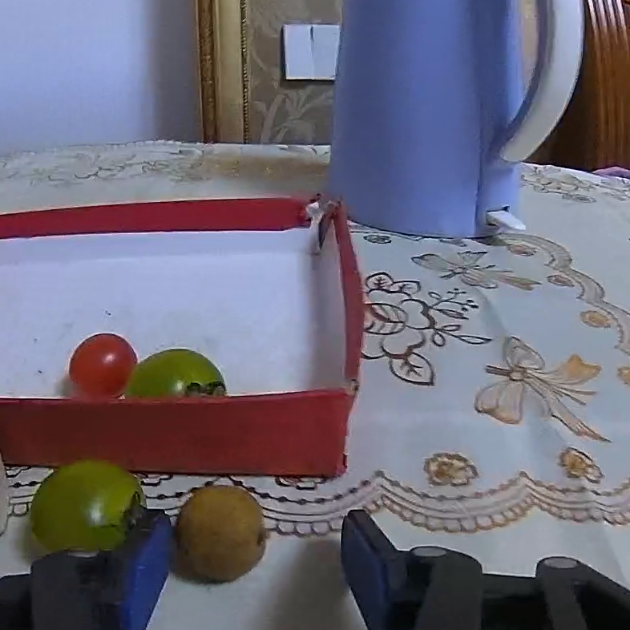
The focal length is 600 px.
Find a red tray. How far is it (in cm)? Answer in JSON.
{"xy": [39, 436], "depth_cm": 19.1}
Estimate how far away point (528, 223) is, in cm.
42.1
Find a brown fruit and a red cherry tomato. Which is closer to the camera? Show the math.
Brown fruit: at (220, 532), depth ≈ 15.2 cm
Red cherry tomato: at (101, 365), depth ≈ 22.6 cm
Depths: 15.2 < 22.6
Closer: brown fruit
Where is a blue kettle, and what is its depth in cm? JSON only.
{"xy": [432, 79], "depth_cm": 33.6}
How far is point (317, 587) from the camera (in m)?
0.16
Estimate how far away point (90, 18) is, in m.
0.82
